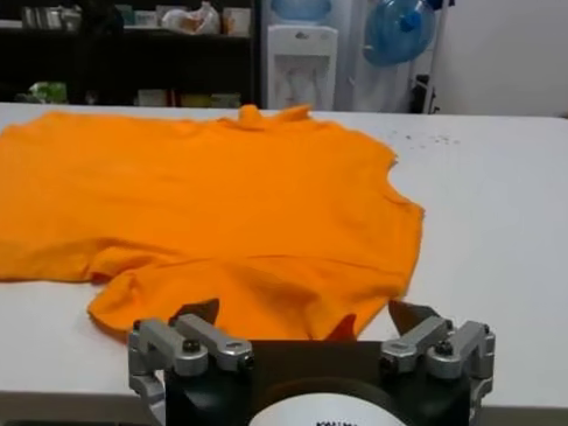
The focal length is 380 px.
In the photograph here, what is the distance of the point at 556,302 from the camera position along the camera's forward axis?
0.26m

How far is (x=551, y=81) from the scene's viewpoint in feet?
6.68

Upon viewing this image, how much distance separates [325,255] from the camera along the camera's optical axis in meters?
0.29

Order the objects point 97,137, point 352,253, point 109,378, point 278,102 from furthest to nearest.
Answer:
1. point 278,102
2. point 97,137
3. point 352,253
4. point 109,378

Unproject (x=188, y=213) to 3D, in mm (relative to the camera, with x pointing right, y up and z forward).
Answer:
(-88, 0, 353)

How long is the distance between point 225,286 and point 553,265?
25.5 cm

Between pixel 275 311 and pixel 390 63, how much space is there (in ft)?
5.43

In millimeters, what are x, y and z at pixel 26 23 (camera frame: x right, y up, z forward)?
(-1133, 830, 1673)

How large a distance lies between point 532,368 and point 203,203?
0.940 ft

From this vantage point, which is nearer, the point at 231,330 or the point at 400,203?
the point at 231,330

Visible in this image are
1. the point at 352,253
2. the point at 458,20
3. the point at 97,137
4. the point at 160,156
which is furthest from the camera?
the point at 458,20

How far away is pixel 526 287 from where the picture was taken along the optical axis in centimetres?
27.3

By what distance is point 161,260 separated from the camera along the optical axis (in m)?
0.28

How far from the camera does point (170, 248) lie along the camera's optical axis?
0.30 meters

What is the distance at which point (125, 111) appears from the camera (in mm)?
693

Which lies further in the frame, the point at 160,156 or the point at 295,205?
the point at 160,156

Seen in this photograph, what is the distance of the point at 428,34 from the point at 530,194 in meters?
1.34

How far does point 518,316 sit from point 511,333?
1.9 cm

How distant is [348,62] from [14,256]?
1.84 metres

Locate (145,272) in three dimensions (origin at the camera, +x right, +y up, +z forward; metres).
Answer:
(-0.094, -0.040, 0.260)

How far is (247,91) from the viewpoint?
196.2 centimetres

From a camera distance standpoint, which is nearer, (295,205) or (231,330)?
(231,330)

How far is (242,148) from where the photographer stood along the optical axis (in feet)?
1.67
